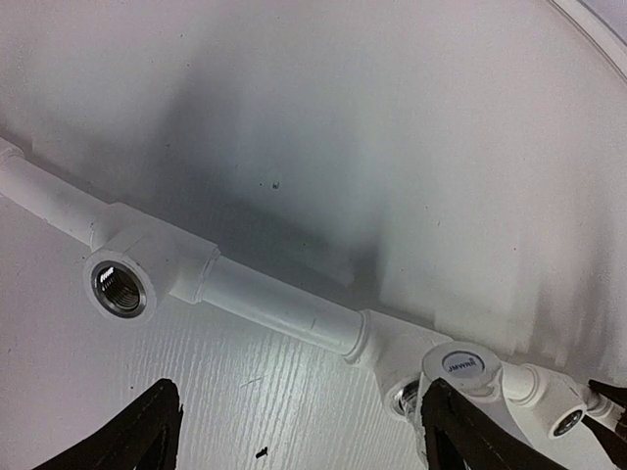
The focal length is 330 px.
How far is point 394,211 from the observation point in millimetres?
202

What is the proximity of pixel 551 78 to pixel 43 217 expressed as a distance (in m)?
0.418

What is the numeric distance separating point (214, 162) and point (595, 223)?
1.116ft

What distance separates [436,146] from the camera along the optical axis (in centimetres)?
21.0

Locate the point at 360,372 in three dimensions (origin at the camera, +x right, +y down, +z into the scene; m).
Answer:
(0.034, 0.089, 0.193)

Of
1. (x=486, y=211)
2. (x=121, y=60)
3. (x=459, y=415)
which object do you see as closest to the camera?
(x=459, y=415)

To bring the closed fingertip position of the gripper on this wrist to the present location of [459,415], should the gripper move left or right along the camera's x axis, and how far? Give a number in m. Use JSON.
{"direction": "right", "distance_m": 0.039}

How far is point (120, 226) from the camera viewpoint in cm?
14.2

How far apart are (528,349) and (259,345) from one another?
0.213 metres

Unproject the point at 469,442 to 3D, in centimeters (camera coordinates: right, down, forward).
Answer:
(3.9, 5.1, 6.2)

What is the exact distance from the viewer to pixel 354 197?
19.8 cm

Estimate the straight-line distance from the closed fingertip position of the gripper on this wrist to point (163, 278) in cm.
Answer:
7.9

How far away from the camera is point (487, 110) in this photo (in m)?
0.220

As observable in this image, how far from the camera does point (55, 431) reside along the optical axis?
6.17 inches

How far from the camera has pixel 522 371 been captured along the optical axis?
19.1cm

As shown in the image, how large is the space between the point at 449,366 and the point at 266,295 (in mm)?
91

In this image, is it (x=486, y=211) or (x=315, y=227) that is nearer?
(x=315, y=227)

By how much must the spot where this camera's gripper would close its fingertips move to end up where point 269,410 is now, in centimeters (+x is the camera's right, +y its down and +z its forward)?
(-2.2, 5.9, 8.9)

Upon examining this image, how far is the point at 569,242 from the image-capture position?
0.230m

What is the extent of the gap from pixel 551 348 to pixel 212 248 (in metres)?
0.282

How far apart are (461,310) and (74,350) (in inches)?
10.06

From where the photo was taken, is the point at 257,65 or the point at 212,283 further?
the point at 257,65

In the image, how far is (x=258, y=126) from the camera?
0.191m

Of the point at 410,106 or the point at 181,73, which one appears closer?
the point at 181,73

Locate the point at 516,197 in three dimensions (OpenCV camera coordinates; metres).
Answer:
(0.162, -0.024, 0.220)

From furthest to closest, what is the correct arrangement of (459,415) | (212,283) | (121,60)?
1. (121,60)
2. (212,283)
3. (459,415)

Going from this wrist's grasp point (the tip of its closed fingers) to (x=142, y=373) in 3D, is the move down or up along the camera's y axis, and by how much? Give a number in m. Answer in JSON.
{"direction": "down", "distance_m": 0.035}
